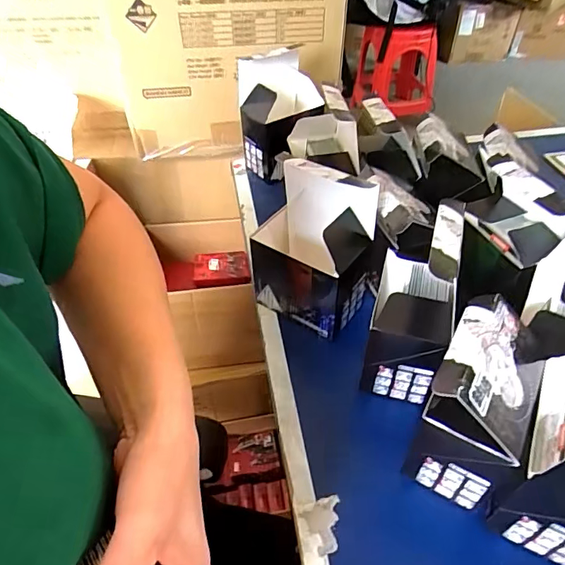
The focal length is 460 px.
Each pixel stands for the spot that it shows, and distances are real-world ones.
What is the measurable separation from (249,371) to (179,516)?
68.1cm

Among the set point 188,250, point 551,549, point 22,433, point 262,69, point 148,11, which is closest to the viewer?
point 22,433

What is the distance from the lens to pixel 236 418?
39.19 inches

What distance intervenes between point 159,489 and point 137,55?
64.9 cm

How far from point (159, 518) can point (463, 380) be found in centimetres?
19.7

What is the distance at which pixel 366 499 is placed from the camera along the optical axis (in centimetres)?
38.0

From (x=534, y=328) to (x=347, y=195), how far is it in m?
0.196

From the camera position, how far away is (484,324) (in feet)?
1.080

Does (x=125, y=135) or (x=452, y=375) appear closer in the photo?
(x=452, y=375)

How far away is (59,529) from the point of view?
0.200 meters

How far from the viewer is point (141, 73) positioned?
0.719 m

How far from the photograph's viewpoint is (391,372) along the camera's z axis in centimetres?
40.7

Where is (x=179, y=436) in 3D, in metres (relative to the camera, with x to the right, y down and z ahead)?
(-0.059, 0.088, 0.263)

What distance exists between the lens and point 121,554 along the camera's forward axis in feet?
0.680

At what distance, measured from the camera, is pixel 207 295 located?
79.4 centimetres

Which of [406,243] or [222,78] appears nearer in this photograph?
[406,243]

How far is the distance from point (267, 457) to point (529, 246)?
2.356 feet

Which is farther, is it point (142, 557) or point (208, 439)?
point (208, 439)

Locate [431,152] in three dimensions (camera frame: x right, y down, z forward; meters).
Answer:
(0.182, -0.158, 0.564)

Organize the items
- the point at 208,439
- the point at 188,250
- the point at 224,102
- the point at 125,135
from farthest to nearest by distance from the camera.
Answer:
1. the point at 188,250
2. the point at 125,135
3. the point at 224,102
4. the point at 208,439

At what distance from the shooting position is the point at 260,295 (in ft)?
1.673

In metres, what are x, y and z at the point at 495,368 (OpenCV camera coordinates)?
(0.147, 0.059, 0.313)

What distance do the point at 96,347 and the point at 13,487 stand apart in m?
0.137
